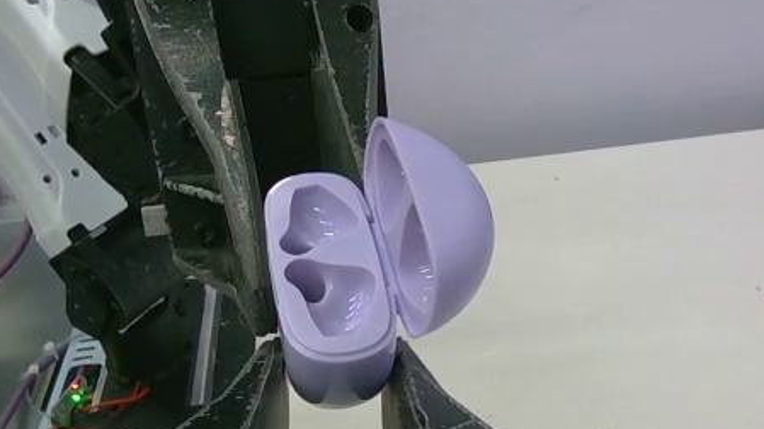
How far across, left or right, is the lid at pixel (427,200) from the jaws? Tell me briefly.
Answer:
1.5 centimeters to the right or so.
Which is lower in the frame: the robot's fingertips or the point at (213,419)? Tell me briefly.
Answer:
The point at (213,419) is lower in the frame.
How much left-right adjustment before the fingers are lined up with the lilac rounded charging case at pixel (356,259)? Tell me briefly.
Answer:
Probably 0.4 centimeters to the right.
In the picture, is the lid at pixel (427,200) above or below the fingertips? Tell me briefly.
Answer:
In the picture, the lid at pixel (427,200) is above the fingertips.
